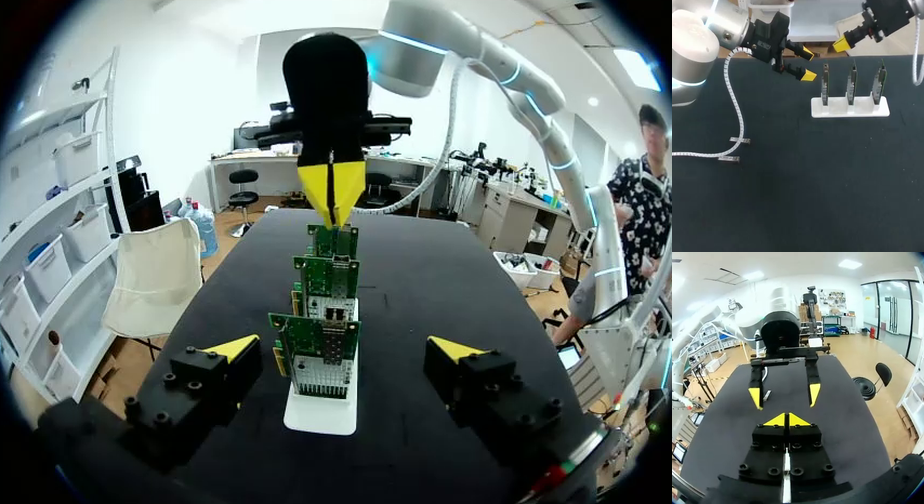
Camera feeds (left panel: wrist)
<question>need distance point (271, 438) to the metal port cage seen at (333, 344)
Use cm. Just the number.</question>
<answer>15.7</answer>
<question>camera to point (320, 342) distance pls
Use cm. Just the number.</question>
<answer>15.9</answer>
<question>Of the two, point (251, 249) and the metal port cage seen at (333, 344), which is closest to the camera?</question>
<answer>metal port cage seen at (333, 344)</answer>
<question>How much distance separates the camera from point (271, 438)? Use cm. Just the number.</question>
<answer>17.8</answer>
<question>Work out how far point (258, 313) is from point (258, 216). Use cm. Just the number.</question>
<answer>248.9</answer>
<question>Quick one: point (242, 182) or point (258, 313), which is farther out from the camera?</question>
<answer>point (242, 182)</answer>
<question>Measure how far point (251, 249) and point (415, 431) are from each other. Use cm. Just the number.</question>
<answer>48.7</answer>
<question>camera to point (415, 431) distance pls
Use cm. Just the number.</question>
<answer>18.7</answer>
